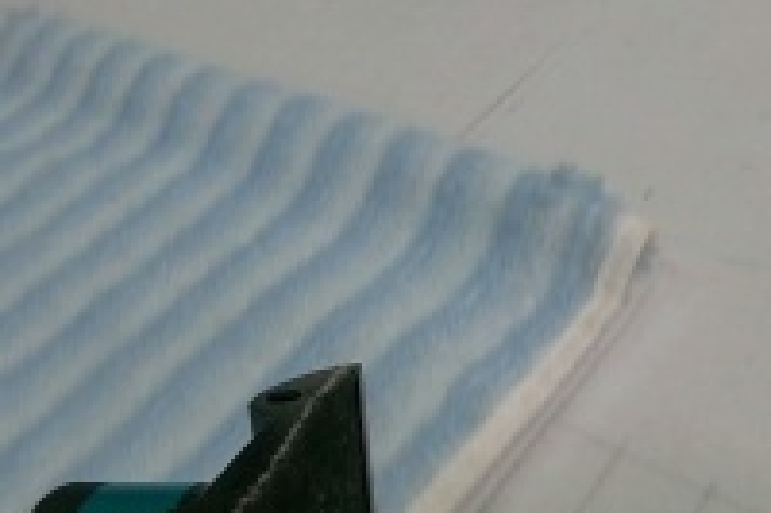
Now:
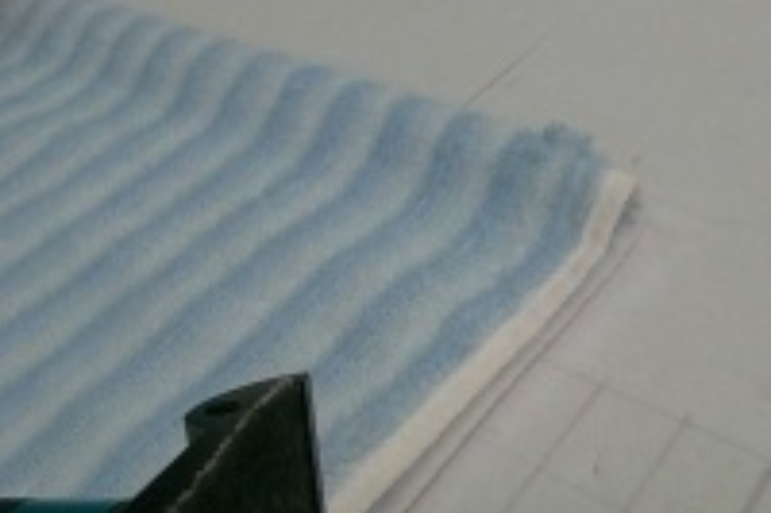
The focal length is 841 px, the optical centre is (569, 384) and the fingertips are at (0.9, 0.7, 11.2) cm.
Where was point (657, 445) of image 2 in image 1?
out of view
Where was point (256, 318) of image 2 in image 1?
[252, 381]
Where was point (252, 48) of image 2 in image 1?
[239, 76]
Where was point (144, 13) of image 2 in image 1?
[124, 37]
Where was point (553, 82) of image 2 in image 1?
[556, 108]
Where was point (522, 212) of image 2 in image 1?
[531, 260]
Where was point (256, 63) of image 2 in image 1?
[244, 94]
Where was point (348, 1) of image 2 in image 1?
[339, 23]
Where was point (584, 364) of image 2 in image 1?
[600, 428]
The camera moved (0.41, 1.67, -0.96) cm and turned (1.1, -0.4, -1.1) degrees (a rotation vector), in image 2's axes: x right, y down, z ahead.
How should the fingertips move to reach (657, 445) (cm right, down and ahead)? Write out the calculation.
Same point in image 1: out of view, so can't triangulate
Depth by eye ≈ 16.7 cm
Right of the camera = (x − centre x) × depth / focal length = (657 − 569) × 16.7 / 841 = 1.7 cm
Down from the camera = (y − centre y) × depth / focal length = (445 − 384) × 16.7 / 841 = 1.2 cm
From the fingertips = (right, down, depth) − fingertips = (1.7, 1.2, 16.7) − (0.9, 0.7, 11.2) = (0.8, 0.5, 5.5) cm
If I closed now, would that point be between the fingertips? no
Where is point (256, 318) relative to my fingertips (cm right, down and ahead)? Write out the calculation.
Same point in image 1: (252, 381)
Lens distortion: small
Without the rotation = (252, 381) rotated by (-1.1, 0.4, 1.1) degrees = (259, 391)
Shift in y = 391 − 318 = 73 px
Pixels from centre = 391 − 384 = 7 px
Depth = (focal length × move down − pixels from centre × move ahead) / shift = (841 × 1.67 − 7 × (-0.96)) / 73 = (1404.47 − (-6.72)) / 73 = 1411.19 / 73 = 19.3 cm
Right of the camera = (x − centre x) × depth / focal length = (256 − 569) × 19.3 / 841 = -7.2 cm
Down from the camera = (y − centre y) × depth / focal length = (318 − 384) × 19.3 / 841 = -1.5 cm
From the fingertips = (right, down, depth) − fingertips = (-7.2, -1.5, 19.3) − (0.9, 0.7, 11.2) = (-8.1, -2.2, 8.1) cm
If I closed now, would that point be between the fingertips? no
